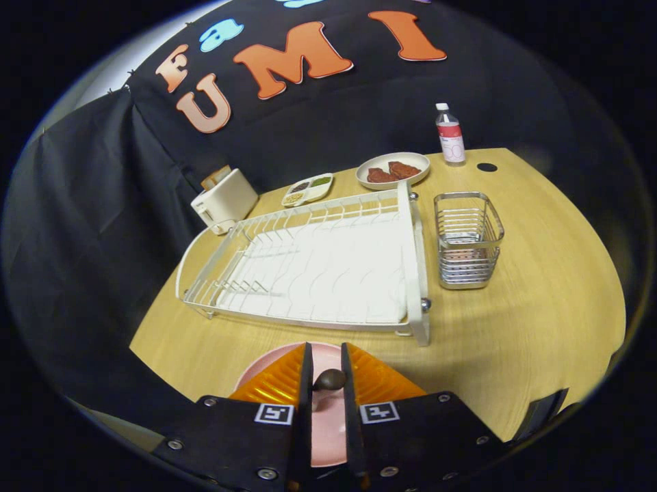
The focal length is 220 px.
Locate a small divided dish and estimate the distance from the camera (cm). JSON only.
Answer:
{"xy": [306, 188], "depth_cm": 62.8}

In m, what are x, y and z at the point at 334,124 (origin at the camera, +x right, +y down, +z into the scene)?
(0.021, -0.451, 0.621)

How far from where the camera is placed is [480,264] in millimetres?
196

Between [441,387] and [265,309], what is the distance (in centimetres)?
28.5

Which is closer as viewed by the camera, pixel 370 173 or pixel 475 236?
pixel 475 236

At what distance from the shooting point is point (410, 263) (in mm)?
166

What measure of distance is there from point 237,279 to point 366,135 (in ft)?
1.985

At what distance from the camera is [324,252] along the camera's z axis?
1.277ft

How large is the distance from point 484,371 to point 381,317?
0.149m

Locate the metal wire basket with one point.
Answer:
[467, 240]

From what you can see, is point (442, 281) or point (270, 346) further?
point (270, 346)

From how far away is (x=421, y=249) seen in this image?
294 millimetres

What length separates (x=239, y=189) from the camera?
0.676 m

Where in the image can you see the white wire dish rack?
(317, 267)

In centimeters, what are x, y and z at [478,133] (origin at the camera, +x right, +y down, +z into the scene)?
(46.1, -40.1, 48.3)

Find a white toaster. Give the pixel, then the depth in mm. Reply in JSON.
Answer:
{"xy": [224, 202], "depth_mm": 609}

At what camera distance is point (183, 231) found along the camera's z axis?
1014mm

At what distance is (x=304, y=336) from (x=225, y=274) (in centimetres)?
28.0

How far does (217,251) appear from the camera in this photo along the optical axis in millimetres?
423

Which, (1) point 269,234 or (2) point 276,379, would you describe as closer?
(2) point 276,379

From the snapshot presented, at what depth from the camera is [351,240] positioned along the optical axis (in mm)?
384

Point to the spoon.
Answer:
(328, 379)

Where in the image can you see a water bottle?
[450,135]
